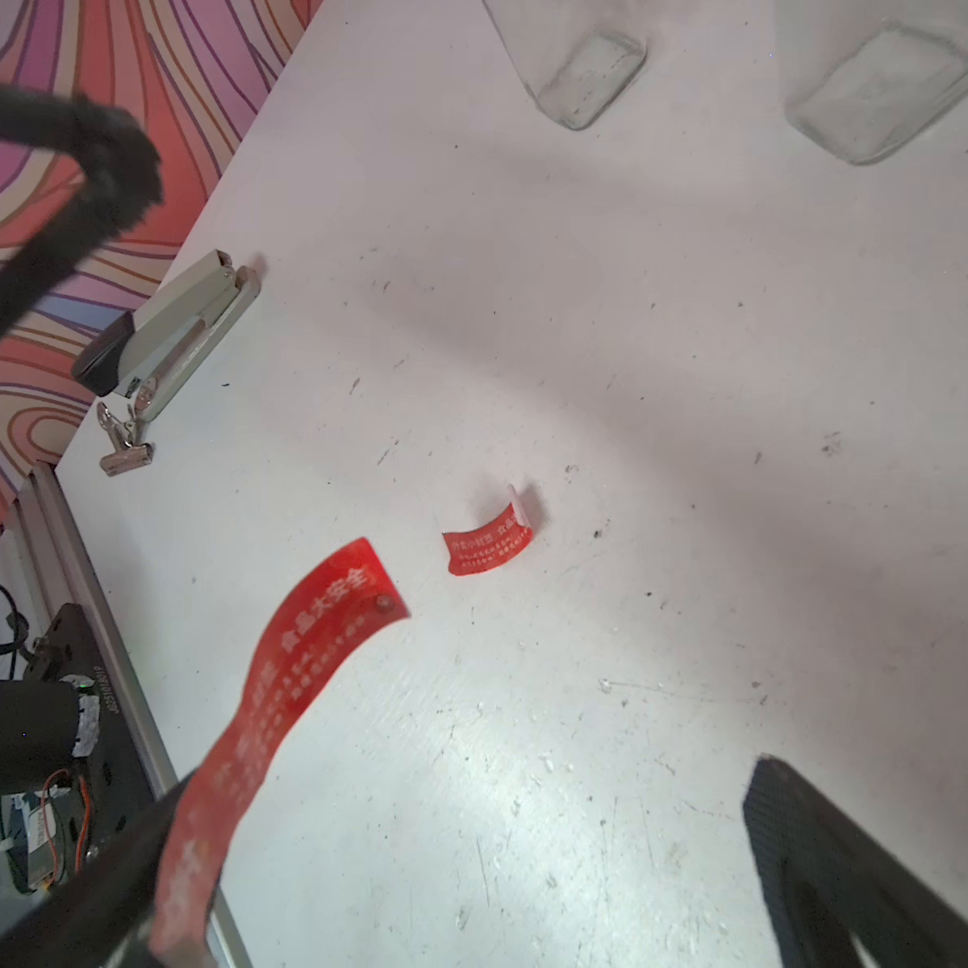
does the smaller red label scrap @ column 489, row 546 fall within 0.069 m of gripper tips no
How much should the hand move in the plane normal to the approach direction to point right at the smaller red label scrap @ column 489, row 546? 0.004 m left and 0.048 m down
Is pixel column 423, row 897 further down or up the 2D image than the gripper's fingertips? down
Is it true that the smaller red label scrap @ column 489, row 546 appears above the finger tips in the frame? yes
